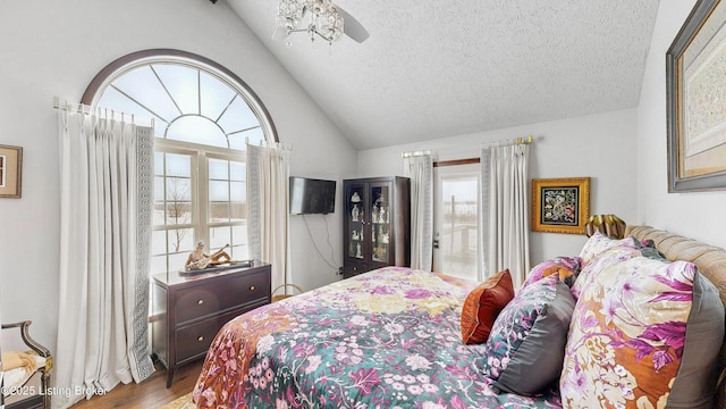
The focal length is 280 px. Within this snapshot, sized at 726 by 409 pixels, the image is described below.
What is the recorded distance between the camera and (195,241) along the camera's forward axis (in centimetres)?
292

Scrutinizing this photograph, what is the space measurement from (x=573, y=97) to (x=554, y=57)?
527 millimetres

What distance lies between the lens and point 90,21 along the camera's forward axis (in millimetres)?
2203

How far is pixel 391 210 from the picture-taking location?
12.3ft

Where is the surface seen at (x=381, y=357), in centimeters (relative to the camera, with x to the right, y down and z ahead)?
(8, 68, 125)

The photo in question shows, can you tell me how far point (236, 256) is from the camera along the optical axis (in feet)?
10.8

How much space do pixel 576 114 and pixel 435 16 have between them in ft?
5.72

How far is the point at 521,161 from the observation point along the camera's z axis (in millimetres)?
3068

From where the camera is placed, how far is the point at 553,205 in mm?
2959

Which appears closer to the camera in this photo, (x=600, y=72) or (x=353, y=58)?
(x=600, y=72)

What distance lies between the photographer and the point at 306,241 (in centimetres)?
390

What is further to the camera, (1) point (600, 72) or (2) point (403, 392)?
(1) point (600, 72)

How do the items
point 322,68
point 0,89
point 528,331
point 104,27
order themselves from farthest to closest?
1. point 322,68
2. point 104,27
3. point 0,89
4. point 528,331

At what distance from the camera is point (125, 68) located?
2.43m

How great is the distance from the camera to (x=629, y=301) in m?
0.73

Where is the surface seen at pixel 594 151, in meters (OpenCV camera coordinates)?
(2.28, -0.52, 2.77)

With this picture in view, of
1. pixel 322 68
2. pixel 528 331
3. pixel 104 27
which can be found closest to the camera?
pixel 528 331

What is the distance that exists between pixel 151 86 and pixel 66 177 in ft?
3.61

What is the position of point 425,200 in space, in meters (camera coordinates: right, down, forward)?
(0.85, -0.05, 3.80)

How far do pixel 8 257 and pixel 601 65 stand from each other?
464 centimetres

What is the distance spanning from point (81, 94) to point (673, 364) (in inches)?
136

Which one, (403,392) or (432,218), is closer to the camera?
(403,392)

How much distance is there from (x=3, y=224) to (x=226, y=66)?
220 centimetres
